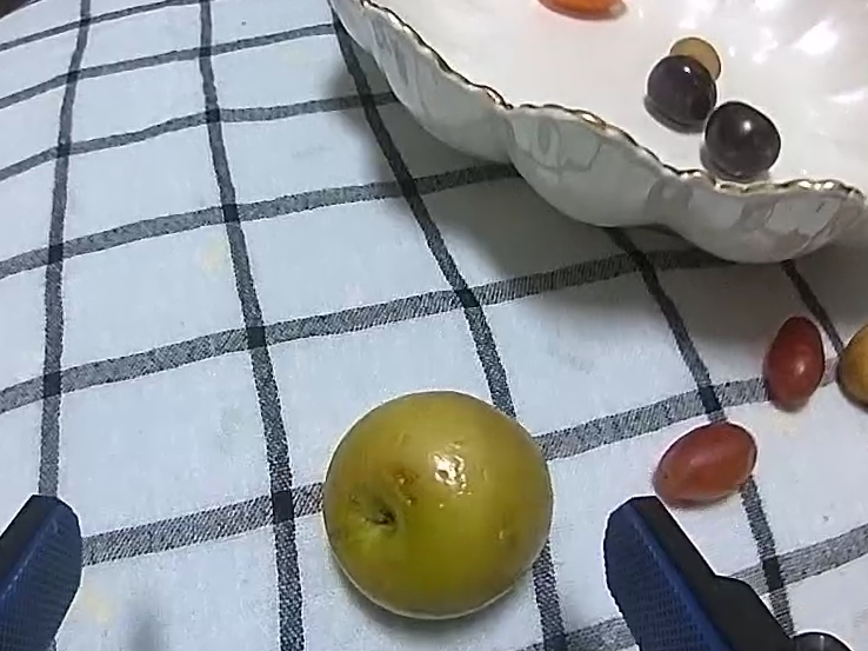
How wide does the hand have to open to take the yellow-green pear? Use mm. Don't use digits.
Forty-seven millimetres.
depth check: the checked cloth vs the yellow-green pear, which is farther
The checked cloth.
